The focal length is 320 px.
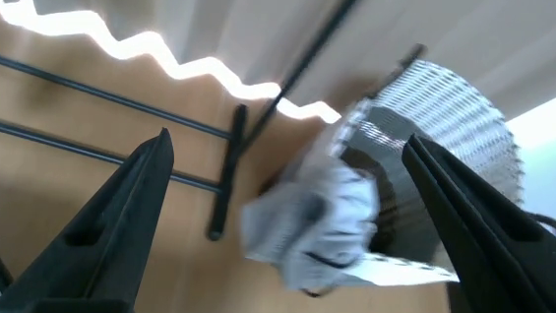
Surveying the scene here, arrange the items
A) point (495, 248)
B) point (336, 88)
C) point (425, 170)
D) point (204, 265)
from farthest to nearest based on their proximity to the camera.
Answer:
point (336, 88)
point (204, 265)
point (425, 170)
point (495, 248)

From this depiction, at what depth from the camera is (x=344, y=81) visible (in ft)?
3.079

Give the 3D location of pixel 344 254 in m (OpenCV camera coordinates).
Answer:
(0.078, 0.115, 0.378)

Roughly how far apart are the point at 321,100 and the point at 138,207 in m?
0.929

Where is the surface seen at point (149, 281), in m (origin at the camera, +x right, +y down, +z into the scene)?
(-0.266, 0.259, 0.648)

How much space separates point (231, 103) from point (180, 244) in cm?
38.2

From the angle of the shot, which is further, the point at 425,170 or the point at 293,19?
the point at 293,19

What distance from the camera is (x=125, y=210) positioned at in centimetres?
10.8

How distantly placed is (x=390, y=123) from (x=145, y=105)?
570 mm

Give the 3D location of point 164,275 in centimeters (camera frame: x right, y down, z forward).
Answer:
(-23.8, 25.0, 66.2)

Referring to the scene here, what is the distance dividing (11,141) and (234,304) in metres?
0.564

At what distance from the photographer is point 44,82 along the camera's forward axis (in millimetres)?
654

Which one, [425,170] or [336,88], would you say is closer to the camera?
[425,170]

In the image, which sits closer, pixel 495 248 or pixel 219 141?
pixel 495 248

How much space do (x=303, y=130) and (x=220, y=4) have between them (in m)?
0.415

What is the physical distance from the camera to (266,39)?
80.8 centimetres

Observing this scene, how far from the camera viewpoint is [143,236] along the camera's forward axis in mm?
122

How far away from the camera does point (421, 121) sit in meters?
0.711

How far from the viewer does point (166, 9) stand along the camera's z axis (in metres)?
0.732

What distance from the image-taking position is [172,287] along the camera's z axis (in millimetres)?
661

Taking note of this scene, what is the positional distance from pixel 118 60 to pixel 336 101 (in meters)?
0.627

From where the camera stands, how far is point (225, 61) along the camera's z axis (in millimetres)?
878

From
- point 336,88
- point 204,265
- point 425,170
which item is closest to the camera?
point 425,170
